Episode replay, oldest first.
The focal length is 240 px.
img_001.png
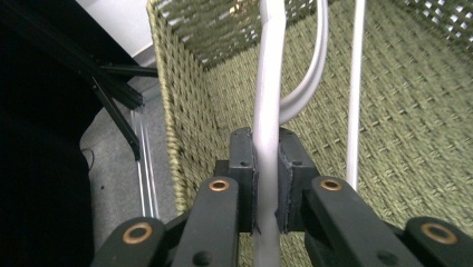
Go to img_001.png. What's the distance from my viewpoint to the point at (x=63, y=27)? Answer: 92.2 centimeters
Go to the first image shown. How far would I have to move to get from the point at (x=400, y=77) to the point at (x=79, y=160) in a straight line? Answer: 128.1 centimeters
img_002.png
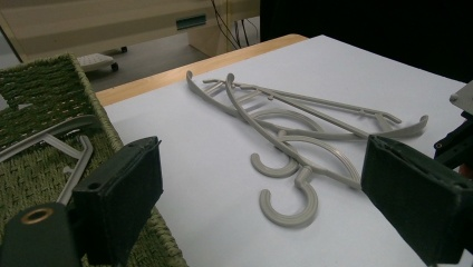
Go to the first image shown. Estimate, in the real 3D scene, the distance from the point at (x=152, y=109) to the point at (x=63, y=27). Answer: 47.7 centimeters
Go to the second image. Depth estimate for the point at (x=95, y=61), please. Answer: 164.9 centimeters
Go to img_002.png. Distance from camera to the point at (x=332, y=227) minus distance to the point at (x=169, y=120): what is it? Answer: -13.2 centimeters
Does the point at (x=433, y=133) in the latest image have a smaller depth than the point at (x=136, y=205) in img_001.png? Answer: yes
